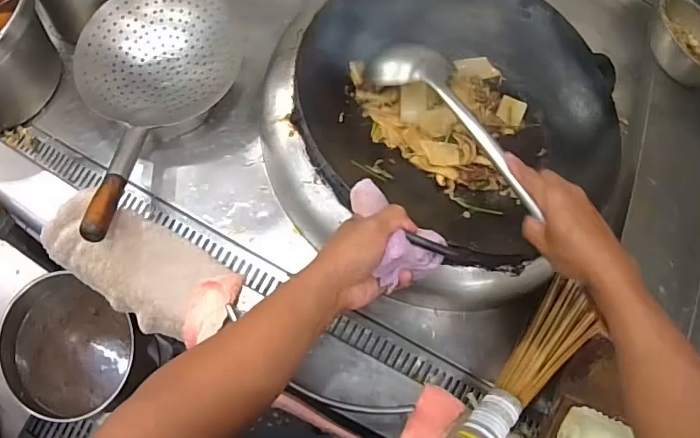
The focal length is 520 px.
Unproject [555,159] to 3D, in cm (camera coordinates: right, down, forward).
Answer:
(28.8, -8.3, 68.2)

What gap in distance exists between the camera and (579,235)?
449 mm

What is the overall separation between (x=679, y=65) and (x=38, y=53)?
1122 mm

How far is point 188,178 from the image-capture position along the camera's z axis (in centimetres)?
71.7

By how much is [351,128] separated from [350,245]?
23.2 centimetres

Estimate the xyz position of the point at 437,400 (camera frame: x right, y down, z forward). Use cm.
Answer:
(10.7, 21.2, 58.4)

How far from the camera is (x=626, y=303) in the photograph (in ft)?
1.316

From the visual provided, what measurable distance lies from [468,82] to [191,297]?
1.580 feet

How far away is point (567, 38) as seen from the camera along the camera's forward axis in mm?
701

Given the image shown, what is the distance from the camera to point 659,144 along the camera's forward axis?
78.8cm

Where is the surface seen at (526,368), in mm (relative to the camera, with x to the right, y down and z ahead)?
(219, 178, 593)

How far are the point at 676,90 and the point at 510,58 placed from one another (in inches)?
15.66

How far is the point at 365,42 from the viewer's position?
66.3 cm

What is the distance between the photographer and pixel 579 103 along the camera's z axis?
2.261ft

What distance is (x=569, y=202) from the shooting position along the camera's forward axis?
47.4 centimetres

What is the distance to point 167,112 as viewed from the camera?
70.2cm
